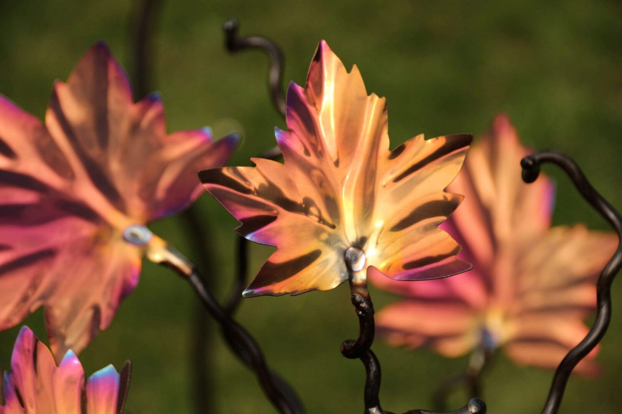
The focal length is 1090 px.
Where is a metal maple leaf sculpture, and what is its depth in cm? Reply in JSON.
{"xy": [344, 192], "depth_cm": 36.5}
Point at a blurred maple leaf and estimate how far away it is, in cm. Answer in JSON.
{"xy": [505, 267], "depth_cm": 49.0}
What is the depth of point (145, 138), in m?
0.410
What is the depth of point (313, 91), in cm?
36.3
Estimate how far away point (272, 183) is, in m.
0.356
